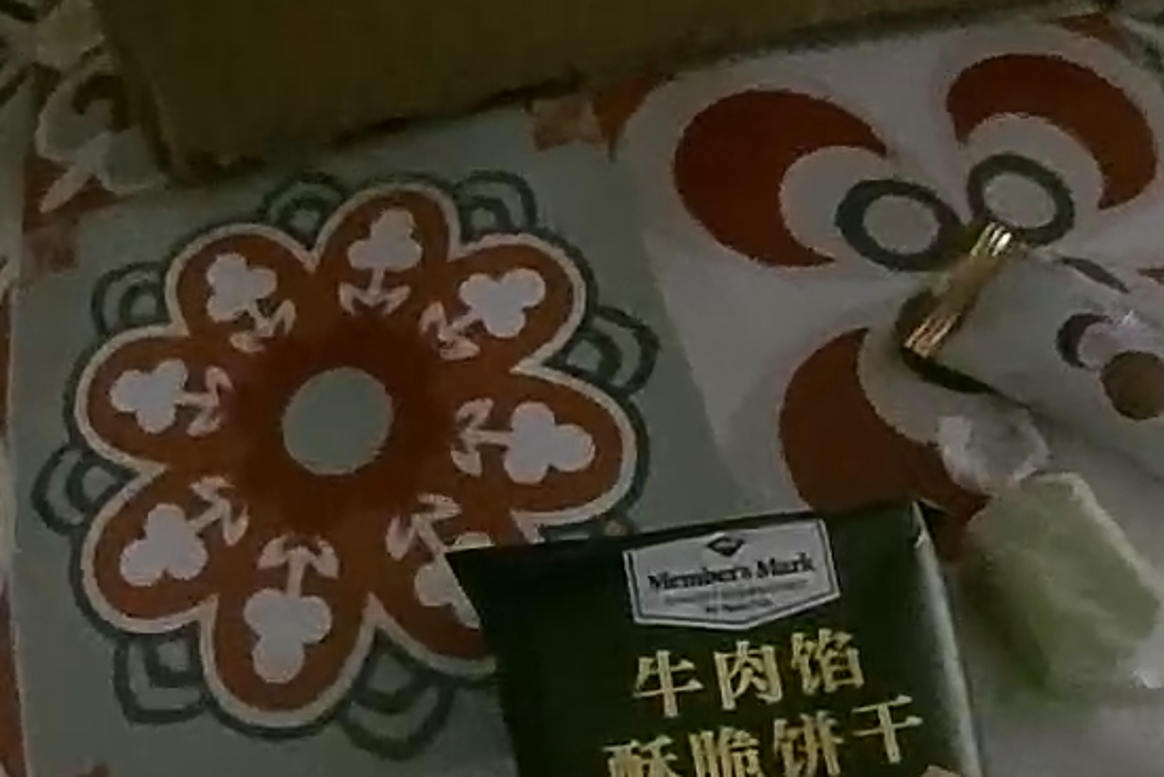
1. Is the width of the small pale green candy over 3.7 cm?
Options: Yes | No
No
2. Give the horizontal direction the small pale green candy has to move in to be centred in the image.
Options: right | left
left
